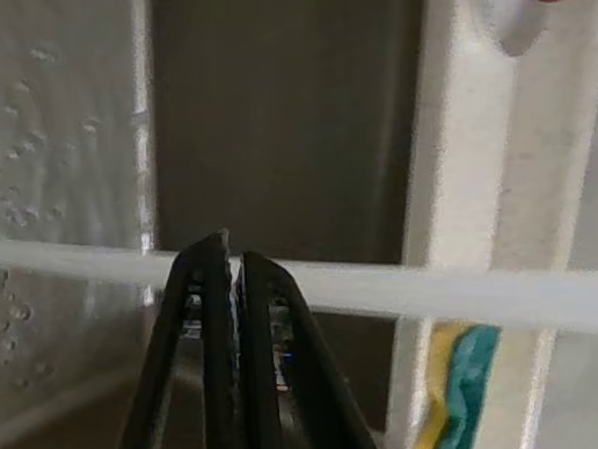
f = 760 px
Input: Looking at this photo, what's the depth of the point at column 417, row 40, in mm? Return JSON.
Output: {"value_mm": 447}
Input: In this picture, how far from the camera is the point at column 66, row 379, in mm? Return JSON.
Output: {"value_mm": 547}
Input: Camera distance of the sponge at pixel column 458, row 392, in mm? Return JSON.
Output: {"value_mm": 501}
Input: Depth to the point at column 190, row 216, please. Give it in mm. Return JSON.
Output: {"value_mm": 549}
